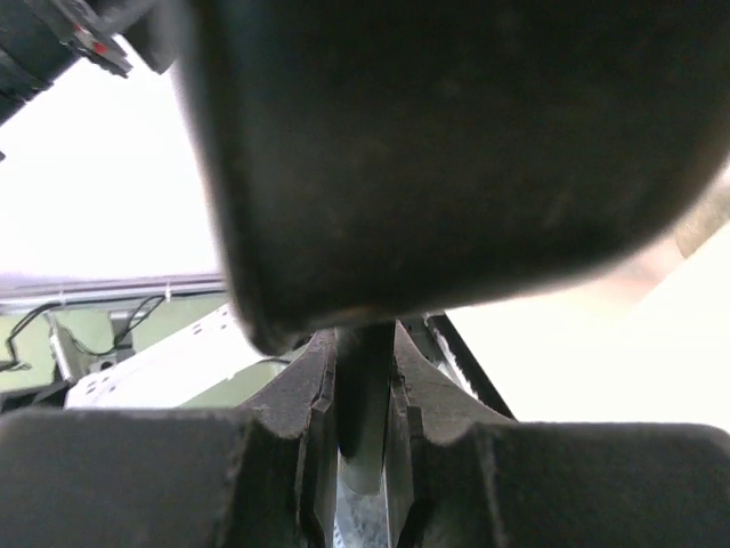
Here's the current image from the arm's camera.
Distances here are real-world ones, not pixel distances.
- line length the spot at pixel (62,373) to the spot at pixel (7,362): 0.102 m
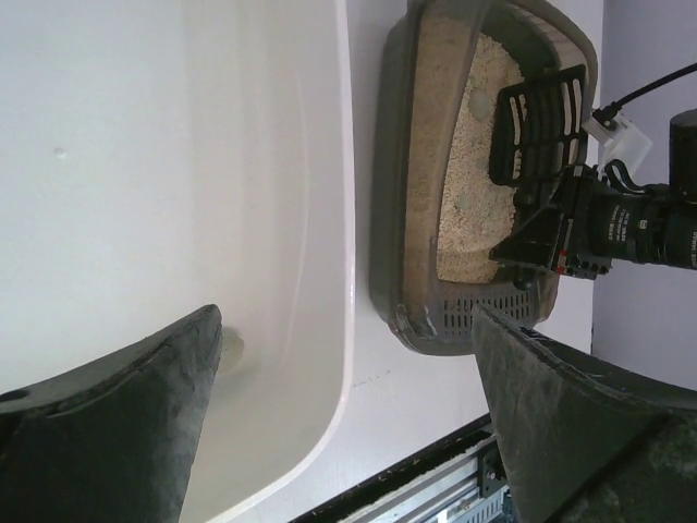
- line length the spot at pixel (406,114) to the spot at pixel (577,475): 0.326 m
